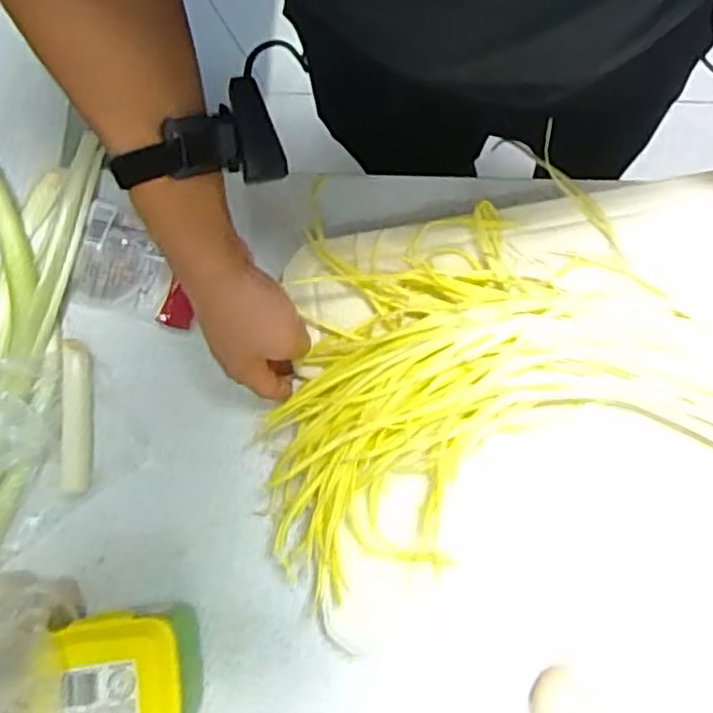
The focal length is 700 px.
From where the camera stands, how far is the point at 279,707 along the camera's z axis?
59.8 cm

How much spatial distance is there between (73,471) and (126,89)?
33.3cm

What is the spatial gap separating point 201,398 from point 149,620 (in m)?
0.16

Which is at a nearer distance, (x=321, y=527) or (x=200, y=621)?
(x=321, y=527)

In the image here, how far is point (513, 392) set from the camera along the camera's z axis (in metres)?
0.49

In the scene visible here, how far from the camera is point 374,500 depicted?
1.808 feet

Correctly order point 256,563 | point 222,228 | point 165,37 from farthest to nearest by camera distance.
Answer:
point 256,563
point 222,228
point 165,37

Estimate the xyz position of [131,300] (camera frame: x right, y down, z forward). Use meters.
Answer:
(-0.184, -0.053, 0.613)

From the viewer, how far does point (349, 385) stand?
0.52 m

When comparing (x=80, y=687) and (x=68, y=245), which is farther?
(x=68, y=245)

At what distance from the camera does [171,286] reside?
60.6 centimetres

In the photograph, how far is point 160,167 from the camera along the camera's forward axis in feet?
1.40

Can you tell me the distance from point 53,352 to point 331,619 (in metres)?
0.31

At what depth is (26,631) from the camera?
1.727ft

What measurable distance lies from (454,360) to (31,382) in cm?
35.1

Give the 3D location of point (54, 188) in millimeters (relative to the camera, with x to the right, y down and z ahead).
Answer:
(-252, -148, 614)

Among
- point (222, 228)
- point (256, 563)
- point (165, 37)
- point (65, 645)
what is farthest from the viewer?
point (256, 563)

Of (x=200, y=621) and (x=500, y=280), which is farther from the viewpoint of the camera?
(x=200, y=621)

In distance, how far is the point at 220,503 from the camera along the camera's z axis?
60.7 cm

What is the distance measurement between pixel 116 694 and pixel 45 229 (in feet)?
1.15

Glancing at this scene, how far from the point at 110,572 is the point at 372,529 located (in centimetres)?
21.5

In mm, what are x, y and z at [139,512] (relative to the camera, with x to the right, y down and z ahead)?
(-166, 114, 611)

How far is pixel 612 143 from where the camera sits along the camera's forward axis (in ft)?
2.30
